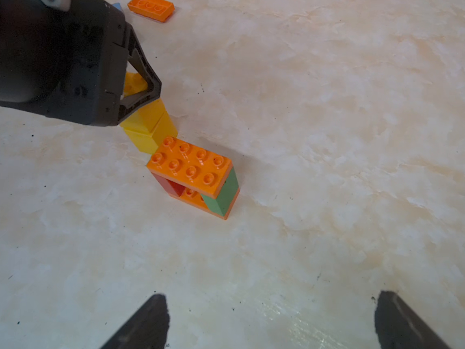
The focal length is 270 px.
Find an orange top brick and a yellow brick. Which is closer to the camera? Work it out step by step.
Orange top brick: pixel (193, 167), depth ~ 21.8 cm
Yellow brick: pixel (147, 141), depth ~ 25.1 cm
Comparison: 21.8 < 25.1
Answer: orange top brick
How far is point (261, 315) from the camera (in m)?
0.220
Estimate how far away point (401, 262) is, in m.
0.238
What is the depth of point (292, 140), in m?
0.303
